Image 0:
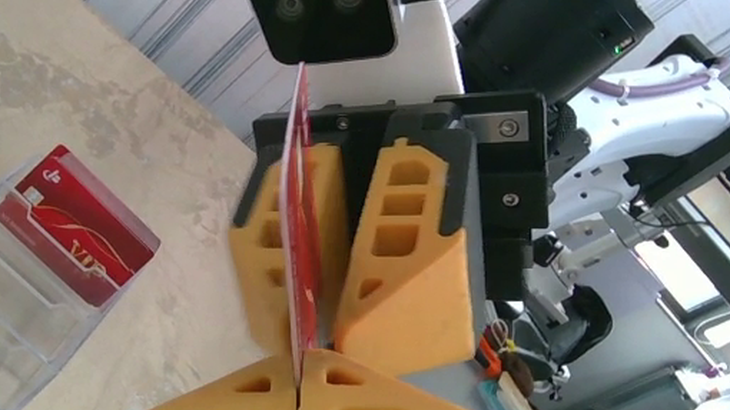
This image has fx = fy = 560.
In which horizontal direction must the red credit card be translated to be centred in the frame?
right
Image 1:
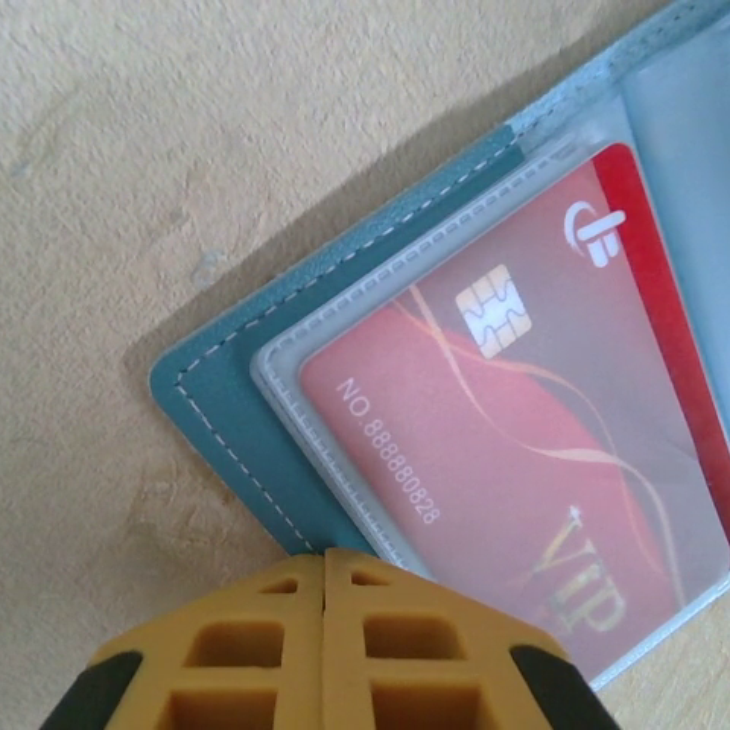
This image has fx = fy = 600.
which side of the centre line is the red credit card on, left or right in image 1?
right
